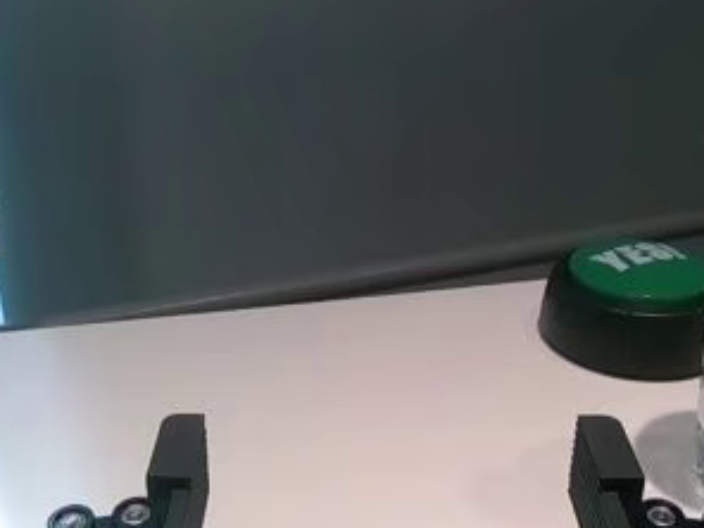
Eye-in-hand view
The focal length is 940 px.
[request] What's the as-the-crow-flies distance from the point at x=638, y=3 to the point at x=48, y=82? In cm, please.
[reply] 63.4 cm
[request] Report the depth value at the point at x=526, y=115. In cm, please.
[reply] 102.8 cm
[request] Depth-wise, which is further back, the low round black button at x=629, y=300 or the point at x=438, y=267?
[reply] the point at x=438, y=267
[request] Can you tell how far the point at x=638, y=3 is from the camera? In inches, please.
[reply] 40.0 in
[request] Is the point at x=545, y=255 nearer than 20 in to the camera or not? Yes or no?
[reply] no
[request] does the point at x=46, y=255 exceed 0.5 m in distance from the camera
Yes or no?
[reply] yes
